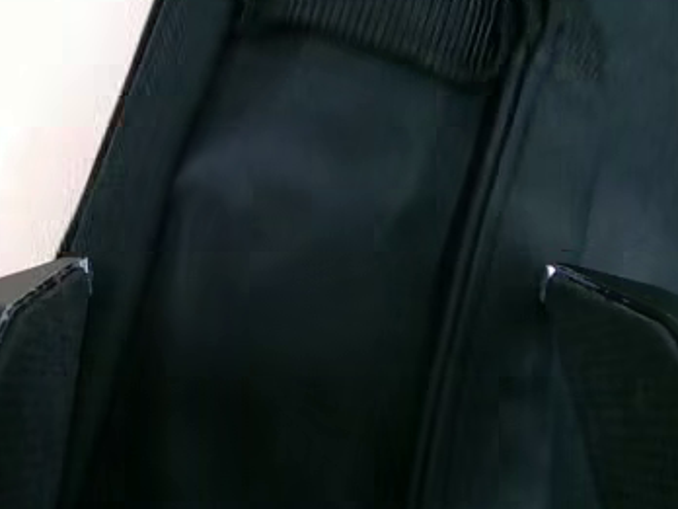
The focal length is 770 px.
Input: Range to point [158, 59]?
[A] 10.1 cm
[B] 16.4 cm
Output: A
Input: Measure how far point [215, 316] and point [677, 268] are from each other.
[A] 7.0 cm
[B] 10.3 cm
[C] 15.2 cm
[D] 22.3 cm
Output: A
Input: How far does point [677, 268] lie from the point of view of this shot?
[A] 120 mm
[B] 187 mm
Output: A
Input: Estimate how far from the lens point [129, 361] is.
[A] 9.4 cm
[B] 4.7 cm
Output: A
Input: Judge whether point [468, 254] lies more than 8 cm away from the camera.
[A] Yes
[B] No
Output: A
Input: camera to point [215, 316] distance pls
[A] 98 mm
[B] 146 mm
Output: A
